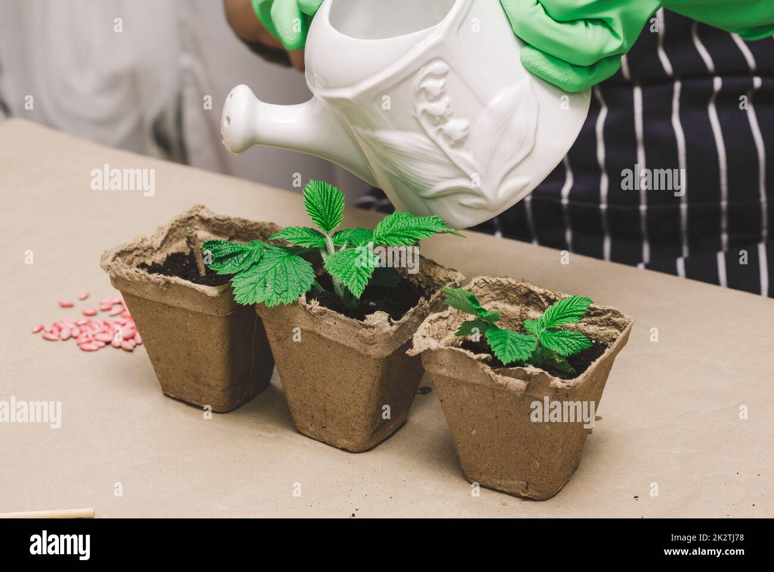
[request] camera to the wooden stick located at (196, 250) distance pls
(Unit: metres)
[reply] 0.624
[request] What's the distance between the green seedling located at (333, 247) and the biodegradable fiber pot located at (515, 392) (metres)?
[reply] 0.105
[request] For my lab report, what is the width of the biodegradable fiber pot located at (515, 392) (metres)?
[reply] 0.090
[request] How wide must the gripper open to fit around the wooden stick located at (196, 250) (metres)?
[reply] 0.004
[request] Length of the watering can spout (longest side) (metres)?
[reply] 0.070
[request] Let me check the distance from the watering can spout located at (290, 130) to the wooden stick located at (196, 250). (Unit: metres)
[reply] 0.076
